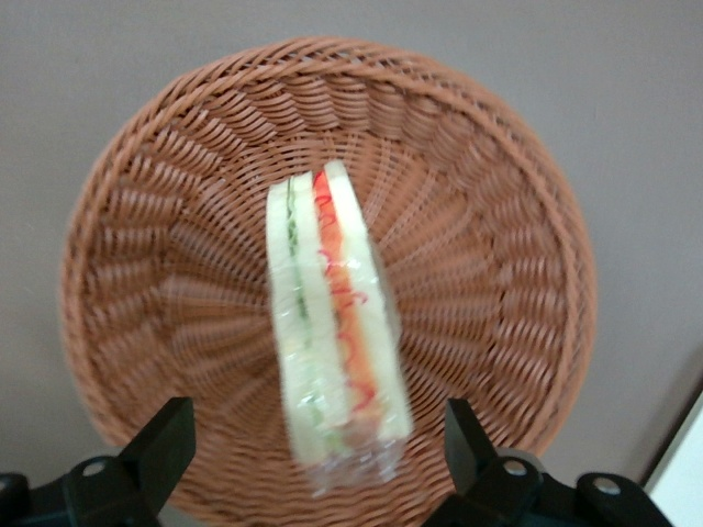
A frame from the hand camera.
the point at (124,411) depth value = 253 mm
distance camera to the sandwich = 179 mm
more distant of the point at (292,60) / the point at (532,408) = The point at (532,408)
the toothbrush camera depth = No toothbrush visible
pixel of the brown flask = Can't see any brown flask
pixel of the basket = (155,198)
